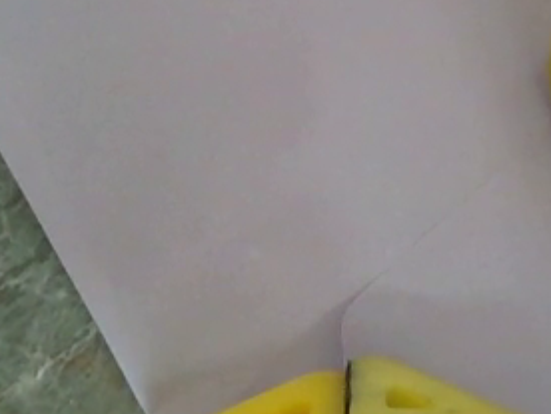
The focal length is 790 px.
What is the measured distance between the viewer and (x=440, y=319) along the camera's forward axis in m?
0.103

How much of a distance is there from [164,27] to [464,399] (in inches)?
2.62

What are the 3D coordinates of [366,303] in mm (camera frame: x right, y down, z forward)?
(12, 12, 103)

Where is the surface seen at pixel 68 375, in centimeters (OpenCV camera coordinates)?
(-2.4, 2.0, 10.0)

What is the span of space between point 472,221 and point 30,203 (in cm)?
5.9

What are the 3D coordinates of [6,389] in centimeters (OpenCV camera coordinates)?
(-3.1, 2.1, 9.9)

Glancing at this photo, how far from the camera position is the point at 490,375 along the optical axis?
10.1 centimetres

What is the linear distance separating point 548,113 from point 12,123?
0.249 feet

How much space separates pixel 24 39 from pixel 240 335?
0.052 metres

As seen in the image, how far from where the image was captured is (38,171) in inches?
4.22

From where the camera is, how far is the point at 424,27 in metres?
0.117

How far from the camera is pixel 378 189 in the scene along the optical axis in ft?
0.355

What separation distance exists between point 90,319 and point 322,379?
0.103ft

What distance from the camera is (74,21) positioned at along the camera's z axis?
4.48 inches

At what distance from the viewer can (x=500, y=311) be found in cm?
10.4

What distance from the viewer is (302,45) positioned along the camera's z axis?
115 millimetres

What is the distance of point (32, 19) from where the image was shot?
114 mm
